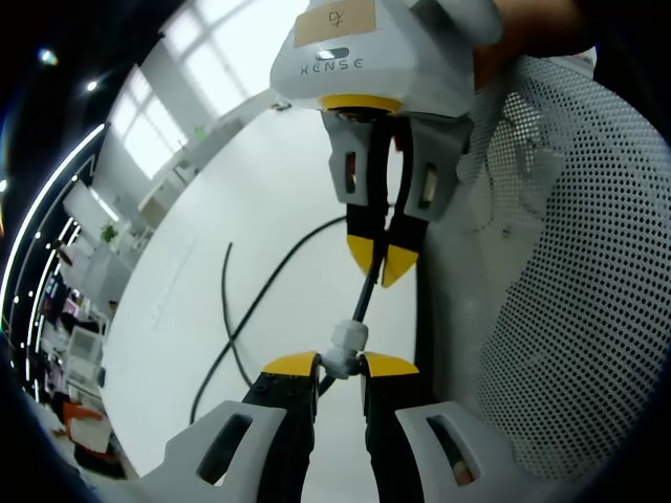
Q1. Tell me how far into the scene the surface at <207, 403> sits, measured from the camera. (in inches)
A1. Looks like 9.1 inches.

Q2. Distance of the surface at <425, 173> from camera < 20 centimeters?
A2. Yes.

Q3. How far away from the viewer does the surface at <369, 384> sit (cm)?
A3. It's 8.0 centimeters away.

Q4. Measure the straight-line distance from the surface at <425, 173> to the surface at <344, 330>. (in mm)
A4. Somewhere around 93 millimeters.

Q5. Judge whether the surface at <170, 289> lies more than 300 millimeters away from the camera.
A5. Yes.

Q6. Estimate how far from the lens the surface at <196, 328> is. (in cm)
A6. The surface at <196, 328> sits about 33.2 centimeters away.

